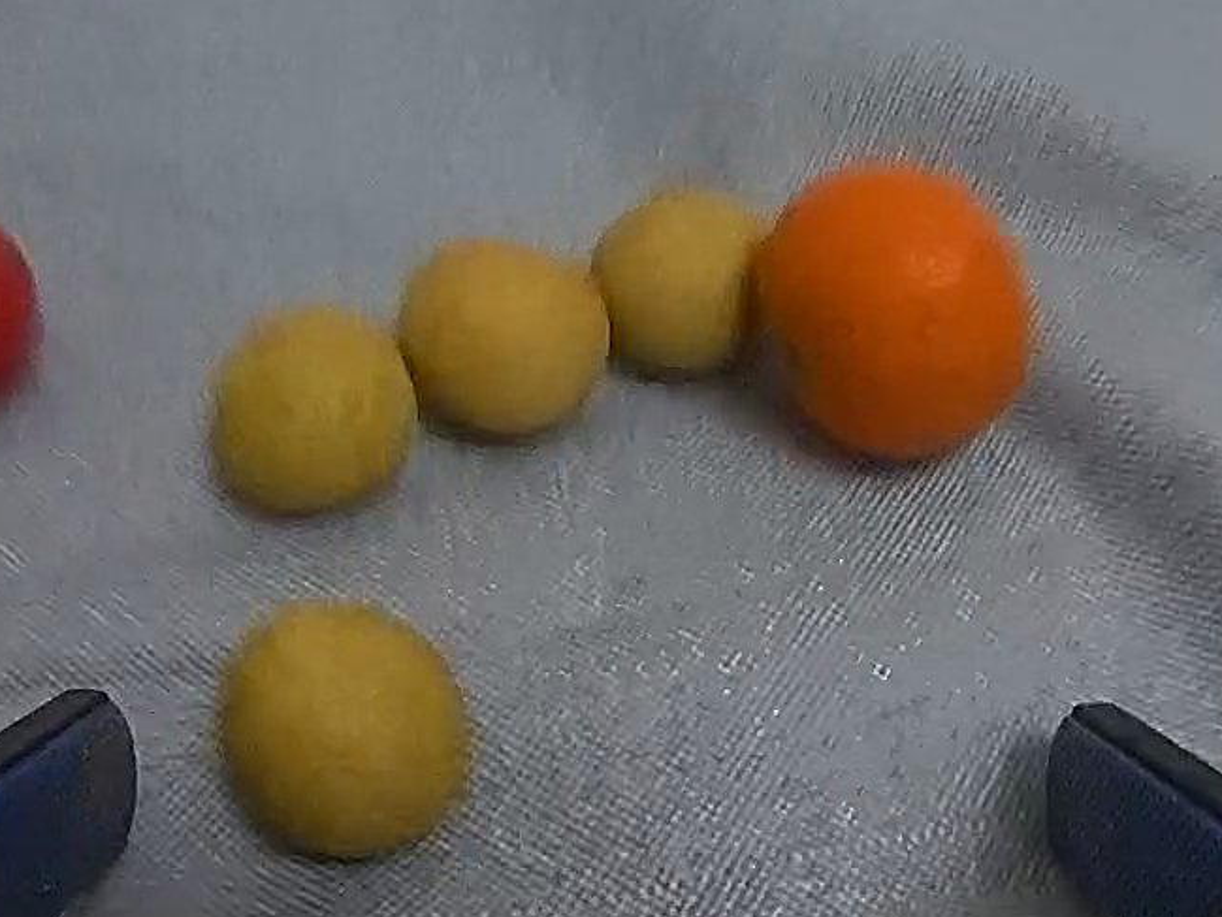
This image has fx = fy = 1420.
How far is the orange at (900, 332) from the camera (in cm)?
17.6
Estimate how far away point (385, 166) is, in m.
0.218
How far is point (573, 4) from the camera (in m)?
0.250
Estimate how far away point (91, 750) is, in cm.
12.4
